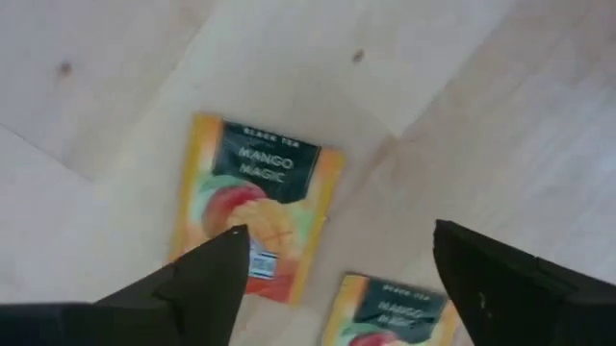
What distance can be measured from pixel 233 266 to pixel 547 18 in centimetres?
15.8

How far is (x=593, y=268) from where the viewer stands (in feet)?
0.528

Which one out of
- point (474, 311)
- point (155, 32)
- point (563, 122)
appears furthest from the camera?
point (563, 122)

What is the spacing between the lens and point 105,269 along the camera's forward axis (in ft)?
0.455

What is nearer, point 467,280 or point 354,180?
point 467,280

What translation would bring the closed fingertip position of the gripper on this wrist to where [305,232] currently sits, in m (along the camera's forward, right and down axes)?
(0.032, -0.012, 0.006)

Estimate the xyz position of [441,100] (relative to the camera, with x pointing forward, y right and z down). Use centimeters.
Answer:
(13.4, 5.6, -3.3)

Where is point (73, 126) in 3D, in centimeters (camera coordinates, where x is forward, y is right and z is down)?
(12.4, -9.5, -2.0)

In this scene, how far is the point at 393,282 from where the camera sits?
15.1cm

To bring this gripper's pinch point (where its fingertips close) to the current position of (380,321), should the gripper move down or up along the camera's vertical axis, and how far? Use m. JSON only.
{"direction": "down", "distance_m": 0.053}

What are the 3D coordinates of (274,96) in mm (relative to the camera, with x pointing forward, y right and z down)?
(128, -15, -33)

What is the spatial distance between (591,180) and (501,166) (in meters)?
0.048

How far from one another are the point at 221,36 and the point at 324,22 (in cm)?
4.1

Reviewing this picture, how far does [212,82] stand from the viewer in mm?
125

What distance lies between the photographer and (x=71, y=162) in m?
0.127

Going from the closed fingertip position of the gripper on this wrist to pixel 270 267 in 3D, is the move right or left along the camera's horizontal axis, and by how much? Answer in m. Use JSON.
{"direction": "left", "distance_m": 0.028}

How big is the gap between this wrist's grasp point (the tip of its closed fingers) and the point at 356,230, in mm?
37

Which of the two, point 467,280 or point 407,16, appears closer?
point 467,280

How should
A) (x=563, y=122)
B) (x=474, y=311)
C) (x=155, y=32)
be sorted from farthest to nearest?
(x=563, y=122) → (x=155, y=32) → (x=474, y=311)

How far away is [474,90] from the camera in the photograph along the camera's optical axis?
5.28 inches

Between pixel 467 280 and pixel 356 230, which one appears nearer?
pixel 467 280

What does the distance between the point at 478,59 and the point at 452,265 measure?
0.295 feet

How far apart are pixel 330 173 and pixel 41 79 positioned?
0.390 ft

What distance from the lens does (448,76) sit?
5.19 inches

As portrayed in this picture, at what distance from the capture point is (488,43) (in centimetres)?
13.0

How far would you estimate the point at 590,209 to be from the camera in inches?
5.99

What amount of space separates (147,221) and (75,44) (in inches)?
2.93
